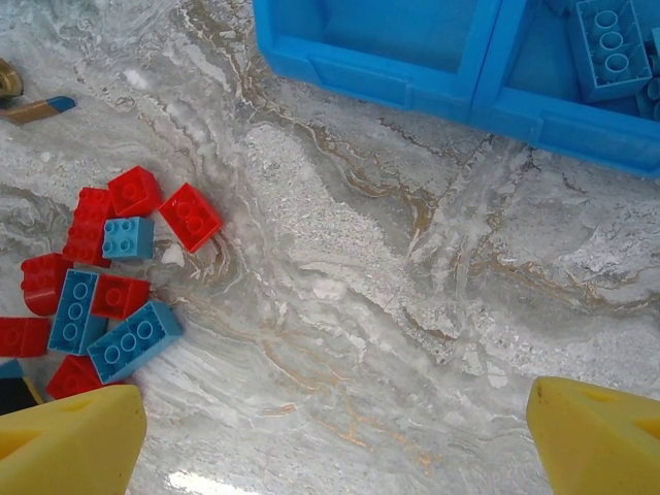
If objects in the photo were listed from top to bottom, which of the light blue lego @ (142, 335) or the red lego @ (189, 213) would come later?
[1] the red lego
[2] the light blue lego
2
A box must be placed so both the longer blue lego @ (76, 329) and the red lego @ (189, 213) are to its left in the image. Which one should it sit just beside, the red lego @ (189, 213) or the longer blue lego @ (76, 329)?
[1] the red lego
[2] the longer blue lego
1
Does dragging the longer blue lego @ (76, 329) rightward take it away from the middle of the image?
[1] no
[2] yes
1
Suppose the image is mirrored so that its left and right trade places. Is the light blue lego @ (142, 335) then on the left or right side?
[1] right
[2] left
1
